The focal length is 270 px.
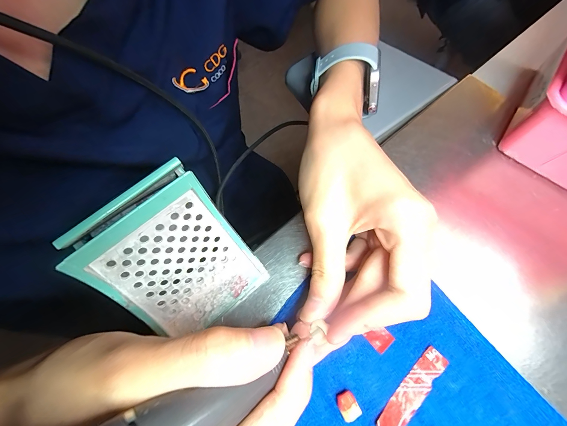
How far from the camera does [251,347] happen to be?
109mm

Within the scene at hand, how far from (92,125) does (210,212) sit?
0.117 m

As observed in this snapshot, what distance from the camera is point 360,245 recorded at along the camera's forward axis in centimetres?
19.0

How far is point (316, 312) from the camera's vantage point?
152 millimetres

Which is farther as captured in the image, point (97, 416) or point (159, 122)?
point (159, 122)

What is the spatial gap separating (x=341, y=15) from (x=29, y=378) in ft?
1.071

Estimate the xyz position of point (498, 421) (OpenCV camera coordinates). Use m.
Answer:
(0.128, 0.123, 0.162)

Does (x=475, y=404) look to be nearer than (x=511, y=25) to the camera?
Yes

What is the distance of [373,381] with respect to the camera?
170 mm

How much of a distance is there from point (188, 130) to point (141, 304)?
177mm

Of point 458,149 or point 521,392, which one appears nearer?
point 521,392

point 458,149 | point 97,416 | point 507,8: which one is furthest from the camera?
point 507,8

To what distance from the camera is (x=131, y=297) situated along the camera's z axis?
0.156 metres

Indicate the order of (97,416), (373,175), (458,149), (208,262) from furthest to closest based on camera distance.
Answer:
(458,149), (208,262), (373,175), (97,416)

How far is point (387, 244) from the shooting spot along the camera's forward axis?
0.140 metres

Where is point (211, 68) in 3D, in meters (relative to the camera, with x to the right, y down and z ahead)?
(-0.066, -0.133, 0.249)

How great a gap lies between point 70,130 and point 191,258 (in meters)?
0.120

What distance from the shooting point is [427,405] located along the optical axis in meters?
0.166

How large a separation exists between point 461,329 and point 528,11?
103.9 cm

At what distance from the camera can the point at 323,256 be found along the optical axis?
0.159 meters

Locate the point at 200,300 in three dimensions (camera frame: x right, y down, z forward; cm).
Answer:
(-5.4, 5.6, 17.8)

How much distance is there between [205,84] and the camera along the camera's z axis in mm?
254

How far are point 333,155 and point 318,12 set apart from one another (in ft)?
0.699
